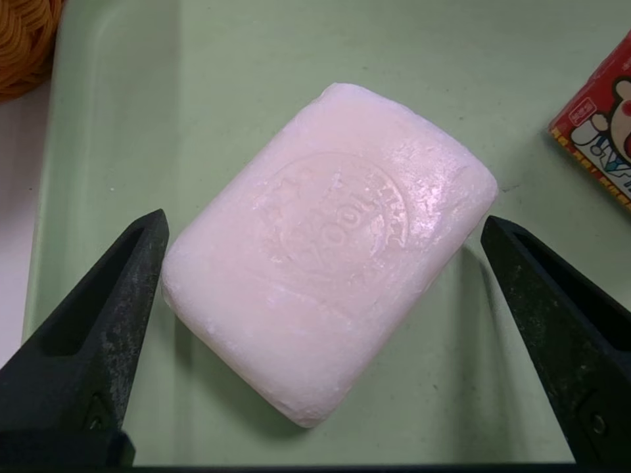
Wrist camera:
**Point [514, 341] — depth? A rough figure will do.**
0.13 m.

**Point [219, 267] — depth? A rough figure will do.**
0.11 m.

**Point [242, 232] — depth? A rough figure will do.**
0.11 m.

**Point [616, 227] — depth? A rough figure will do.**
0.14 m.

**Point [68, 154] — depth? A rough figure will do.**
0.15 m.

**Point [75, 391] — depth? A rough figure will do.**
0.07 m.

